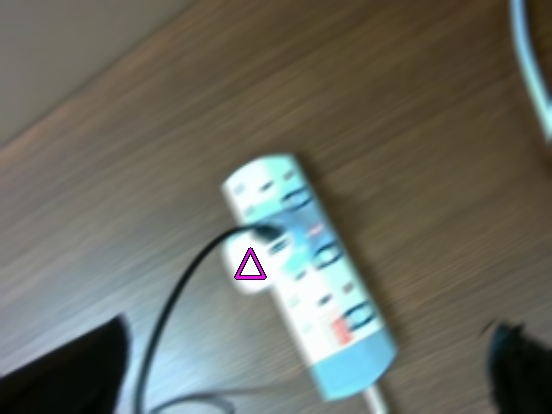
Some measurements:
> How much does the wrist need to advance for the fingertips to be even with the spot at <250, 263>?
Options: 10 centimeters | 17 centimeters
17 centimeters
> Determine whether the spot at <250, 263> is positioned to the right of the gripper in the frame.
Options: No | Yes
No
